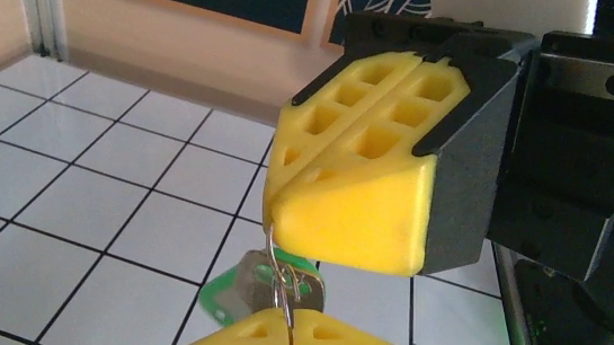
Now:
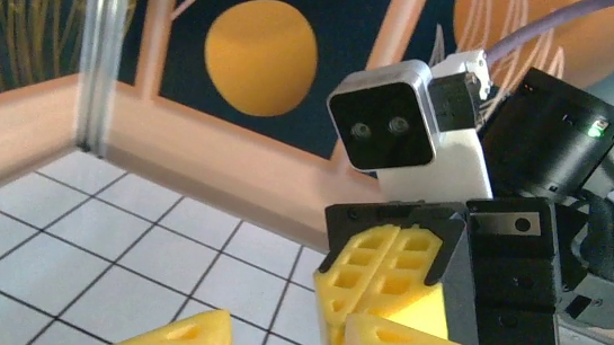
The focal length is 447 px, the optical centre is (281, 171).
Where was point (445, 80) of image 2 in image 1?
moved
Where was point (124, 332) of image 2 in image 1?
[83, 228]
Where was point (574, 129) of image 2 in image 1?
moved
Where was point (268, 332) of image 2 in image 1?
[236, 216]
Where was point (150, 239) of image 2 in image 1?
[111, 137]
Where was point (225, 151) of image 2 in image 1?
[189, 38]
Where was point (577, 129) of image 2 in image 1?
moved
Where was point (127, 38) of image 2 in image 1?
out of view
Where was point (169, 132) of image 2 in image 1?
[127, 24]
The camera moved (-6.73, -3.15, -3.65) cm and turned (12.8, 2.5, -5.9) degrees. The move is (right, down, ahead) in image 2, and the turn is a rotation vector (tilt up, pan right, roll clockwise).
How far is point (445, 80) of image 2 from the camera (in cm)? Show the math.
Match in image 1: it moved, so can't triangulate
Estimated depth: about 18.3 cm
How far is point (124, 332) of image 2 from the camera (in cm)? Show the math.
Match in image 1: (83, 228)
Lens distortion: small
With the camera's turn undone = (83, 228) rotated by (-12.8, -2.5, 5.9) degrees = (38, 313)
Disparity in x = 38 - 124 = -86 px
Pixels from centre = 38 - 281 = -243 px
Depth = (focal length * move right - pixels from centre * move ahead) / disparity = (447 * (-6.73) - (-243) * (-3.65)) / (-86) = (-3008.31 - 886.95) / (-86) = -3895.26 / (-86) = 45.3 cm
